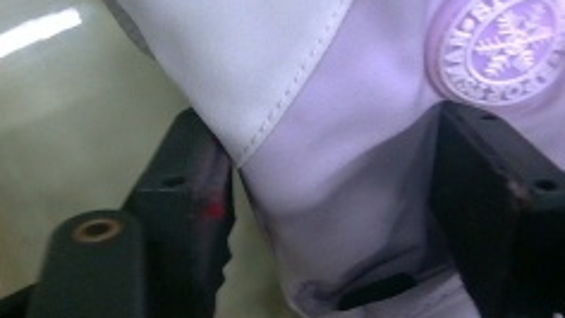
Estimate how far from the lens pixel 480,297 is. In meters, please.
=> 0.074
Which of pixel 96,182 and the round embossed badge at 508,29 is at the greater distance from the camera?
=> pixel 96,182
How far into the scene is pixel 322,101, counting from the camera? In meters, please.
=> 0.073
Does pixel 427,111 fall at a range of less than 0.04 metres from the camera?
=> no
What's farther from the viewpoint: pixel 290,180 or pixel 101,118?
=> pixel 101,118
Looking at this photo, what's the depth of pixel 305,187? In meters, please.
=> 0.079
